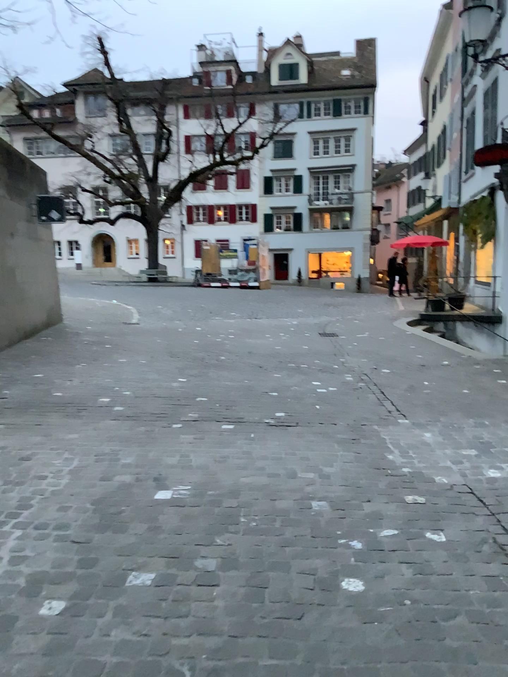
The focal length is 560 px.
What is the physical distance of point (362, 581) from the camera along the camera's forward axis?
7.77 feet

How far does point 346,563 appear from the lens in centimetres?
252

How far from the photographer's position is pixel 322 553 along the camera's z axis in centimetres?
261

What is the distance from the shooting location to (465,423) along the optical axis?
471 cm

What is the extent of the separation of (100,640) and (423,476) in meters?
2.29

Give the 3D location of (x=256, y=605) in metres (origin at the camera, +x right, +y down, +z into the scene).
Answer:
(0.01, 1.07, 2.18)

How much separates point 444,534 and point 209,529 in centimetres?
118

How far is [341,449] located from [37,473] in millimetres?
2069

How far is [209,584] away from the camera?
231cm

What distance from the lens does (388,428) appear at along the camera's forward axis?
4.59m

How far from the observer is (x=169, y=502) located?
3.11 metres

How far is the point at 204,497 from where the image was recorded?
3.19 m

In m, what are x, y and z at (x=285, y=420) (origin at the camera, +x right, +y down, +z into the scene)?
(0.28, 0.76, 4.78)

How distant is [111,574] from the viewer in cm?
237

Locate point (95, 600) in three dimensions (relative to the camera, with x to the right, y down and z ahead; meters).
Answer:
(-0.62, 1.05, 2.19)

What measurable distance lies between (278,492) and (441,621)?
1317mm
